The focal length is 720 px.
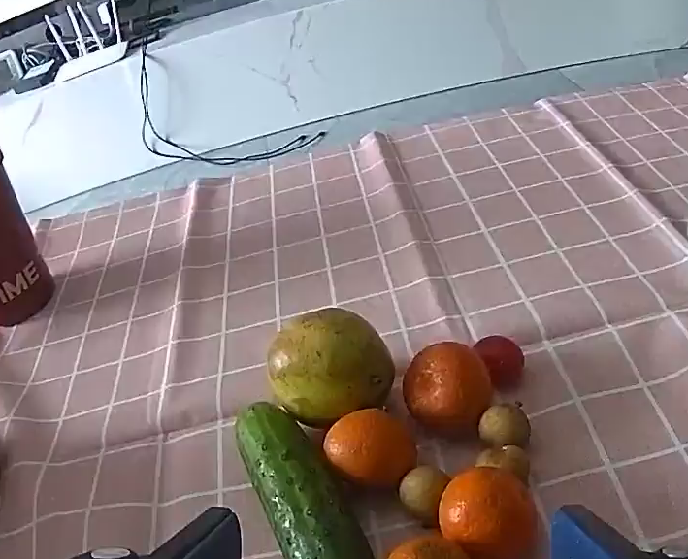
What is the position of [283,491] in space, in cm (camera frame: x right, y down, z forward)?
(-2.7, 9.2, 30.8)

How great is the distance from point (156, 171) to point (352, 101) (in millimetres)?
523

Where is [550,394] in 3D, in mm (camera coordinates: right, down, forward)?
(107, 59, 361)

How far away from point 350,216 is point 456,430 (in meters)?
0.255

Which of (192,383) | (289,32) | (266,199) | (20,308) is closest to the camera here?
(192,383)

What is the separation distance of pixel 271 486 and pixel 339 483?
3.1 cm

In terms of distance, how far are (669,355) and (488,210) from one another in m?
0.199

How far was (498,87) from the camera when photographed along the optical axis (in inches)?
69.20

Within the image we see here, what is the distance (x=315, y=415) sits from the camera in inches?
13.80

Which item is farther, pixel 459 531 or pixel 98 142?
pixel 98 142

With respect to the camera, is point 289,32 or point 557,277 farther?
point 289,32

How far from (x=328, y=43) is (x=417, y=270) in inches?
53.47

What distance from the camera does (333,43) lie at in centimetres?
170.7

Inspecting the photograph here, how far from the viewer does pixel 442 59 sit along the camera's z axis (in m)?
1.763

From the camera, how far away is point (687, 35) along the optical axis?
1.776 metres

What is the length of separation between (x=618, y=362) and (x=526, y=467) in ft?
0.311

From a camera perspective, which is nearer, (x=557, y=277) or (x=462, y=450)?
(x=462, y=450)

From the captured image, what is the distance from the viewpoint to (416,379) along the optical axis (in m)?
0.348

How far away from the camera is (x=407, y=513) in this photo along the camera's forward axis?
319mm

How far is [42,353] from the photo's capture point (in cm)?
50.7

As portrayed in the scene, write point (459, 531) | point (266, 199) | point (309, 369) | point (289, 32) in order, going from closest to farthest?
point (459, 531) → point (309, 369) → point (266, 199) → point (289, 32)

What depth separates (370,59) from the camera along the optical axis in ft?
5.714

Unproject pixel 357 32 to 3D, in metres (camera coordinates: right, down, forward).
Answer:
(0.027, -0.605, 1.701)
